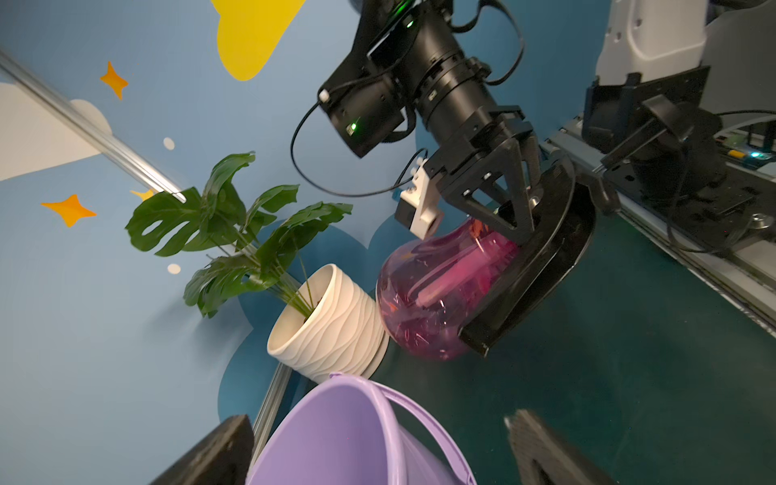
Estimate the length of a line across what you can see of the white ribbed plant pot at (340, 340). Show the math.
True span ≈ 17.3 cm
Edge pixels: (303, 374), (365, 292)
Span in the image = √((365 − 303)² + (374 − 292)²) = 103 px
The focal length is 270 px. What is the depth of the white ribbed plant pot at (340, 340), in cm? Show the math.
Distance = focal length × true span / span in the image = 270 × 17.3 / 103 = 45.3 cm
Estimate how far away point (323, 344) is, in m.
0.45
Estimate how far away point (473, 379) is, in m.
0.35
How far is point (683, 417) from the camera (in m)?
0.21
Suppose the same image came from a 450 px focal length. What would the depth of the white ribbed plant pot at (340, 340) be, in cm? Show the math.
Distance = focal length × true span / span in the image = 450 × 17.3 / 103 = 75.6 cm
